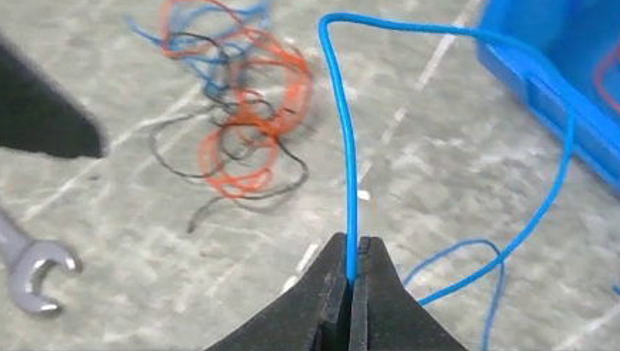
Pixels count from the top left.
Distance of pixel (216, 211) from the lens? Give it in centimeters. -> Pixel (216, 211) sits about 41.5 centimeters away.
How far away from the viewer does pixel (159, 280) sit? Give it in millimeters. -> I'd estimate 413 millimeters.
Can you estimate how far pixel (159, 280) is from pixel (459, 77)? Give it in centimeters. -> approx 23.3 centimeters
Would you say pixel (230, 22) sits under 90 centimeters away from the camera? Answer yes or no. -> yes
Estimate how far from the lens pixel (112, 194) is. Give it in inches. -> Approximately 17.5 inches.
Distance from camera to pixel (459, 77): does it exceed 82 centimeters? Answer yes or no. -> no
